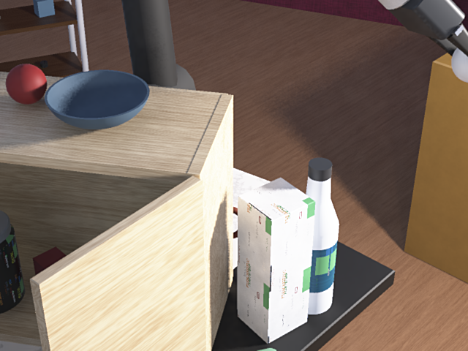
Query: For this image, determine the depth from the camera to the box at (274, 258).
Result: 102.5 centimetres or so.
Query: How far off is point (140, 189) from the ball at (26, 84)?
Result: About 23.9 centimetres apart.
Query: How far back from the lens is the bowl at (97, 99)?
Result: That's 102.0 centimetres.
